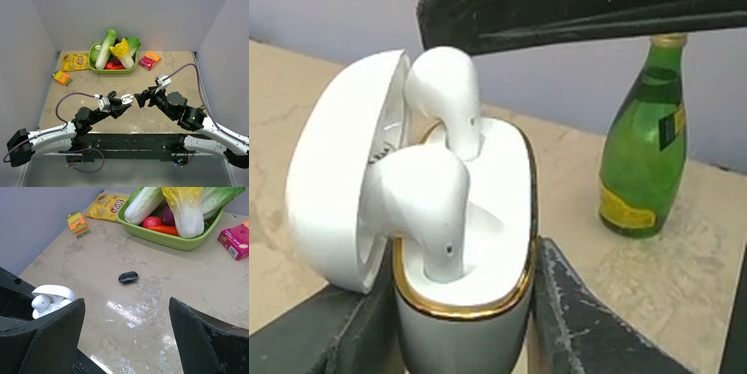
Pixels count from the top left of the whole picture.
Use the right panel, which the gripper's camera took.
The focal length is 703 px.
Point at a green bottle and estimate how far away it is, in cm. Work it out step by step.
Location: (645, 139)
Opposite edges: (611, 126), (687, 141)
Span in pixels = sqrt((687 - 611)^2 + (141 - 126)^2) = 77 px
Actual span ≈ 6.2 cm
Distance from the camera = focal length * actual span / span in pixels = 703 * 6.2 / 77 = 56.6 cm
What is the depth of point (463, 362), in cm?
10.7
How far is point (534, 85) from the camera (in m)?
0.80
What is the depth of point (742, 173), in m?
0.75
